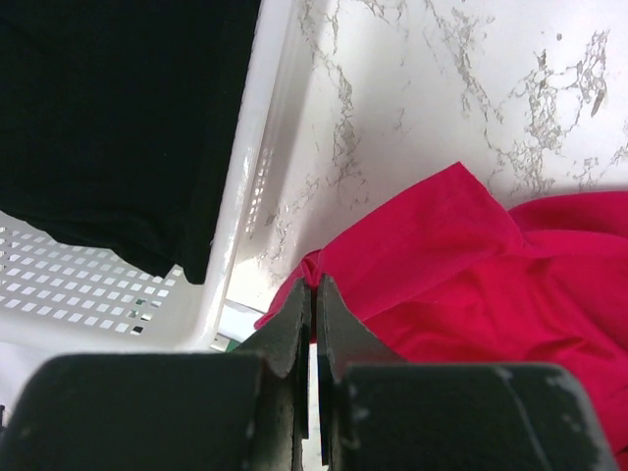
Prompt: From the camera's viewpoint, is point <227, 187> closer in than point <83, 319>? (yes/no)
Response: Yes.

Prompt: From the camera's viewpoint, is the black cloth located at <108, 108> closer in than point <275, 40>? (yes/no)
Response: No.

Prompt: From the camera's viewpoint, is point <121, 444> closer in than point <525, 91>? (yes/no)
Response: Yes.

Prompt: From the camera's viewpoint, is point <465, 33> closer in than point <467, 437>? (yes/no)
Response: No.

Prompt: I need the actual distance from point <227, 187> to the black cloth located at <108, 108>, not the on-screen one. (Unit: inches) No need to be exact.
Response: It comes to 5 in.

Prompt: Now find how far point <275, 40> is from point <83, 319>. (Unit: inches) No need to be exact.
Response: Straight line: 8 in.

